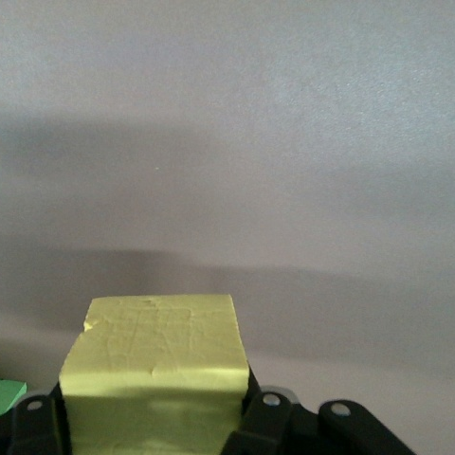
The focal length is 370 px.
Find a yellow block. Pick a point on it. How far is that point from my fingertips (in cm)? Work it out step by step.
Where the fingertips would meet: pixel (162, 362), depth ≈ 16.4 cm
Yellow block: pixel (155, 373), depth ≈ 11.2 cm
Forward = object depth - fingertip depth = 11.2 - 16.4 = -5.2 cm
Right of the fingertips ≈ 0.2 cm
Down from the fingertips ≈ -1.5 cm
Total distance = √(forward² + right² + down²) = √((-5.2)² + 0.2² + (-1.5)²) = 5.4 cm
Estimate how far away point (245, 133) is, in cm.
21.9
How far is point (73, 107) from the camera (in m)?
0.221
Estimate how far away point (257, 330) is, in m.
0.258
